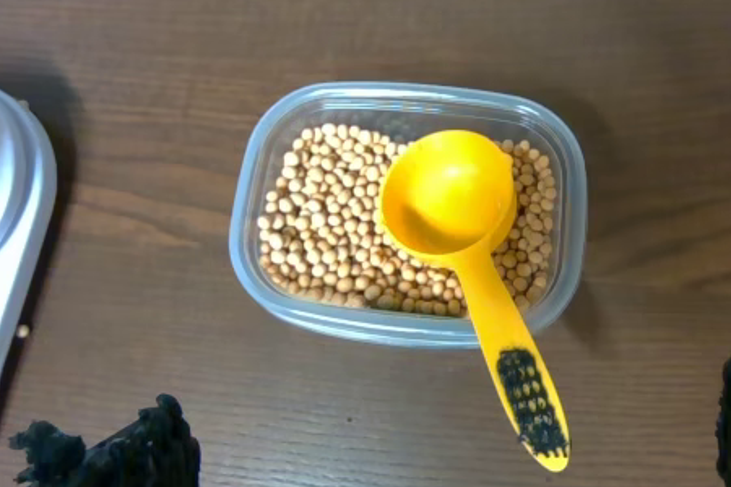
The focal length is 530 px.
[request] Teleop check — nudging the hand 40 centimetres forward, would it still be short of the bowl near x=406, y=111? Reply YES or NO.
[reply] NO
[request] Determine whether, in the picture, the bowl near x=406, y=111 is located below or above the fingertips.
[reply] The bowl near x=406, y=111 appears above the fingertips in the picture.
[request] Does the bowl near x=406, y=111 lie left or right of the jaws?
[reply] From what I can see, left.
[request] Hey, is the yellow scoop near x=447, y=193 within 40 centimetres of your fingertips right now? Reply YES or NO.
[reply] YES
